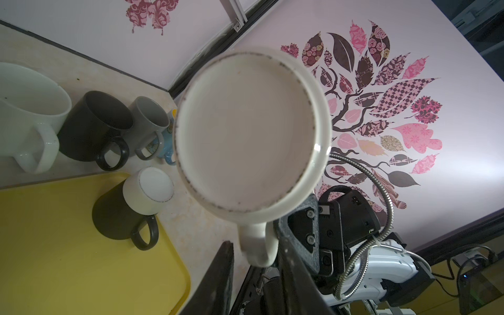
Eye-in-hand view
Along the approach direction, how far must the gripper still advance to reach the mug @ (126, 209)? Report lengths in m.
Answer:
0.149m ahead.
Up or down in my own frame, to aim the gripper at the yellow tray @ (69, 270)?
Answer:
You'd move down.
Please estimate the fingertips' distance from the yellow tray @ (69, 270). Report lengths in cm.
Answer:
Distance is 29.9cm.
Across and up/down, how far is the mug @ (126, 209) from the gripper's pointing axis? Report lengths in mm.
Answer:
The gripper should go 198mm left and 113mm down.
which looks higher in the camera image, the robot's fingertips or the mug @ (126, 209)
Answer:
The mug @ (126, 209) is higher in the camera image.
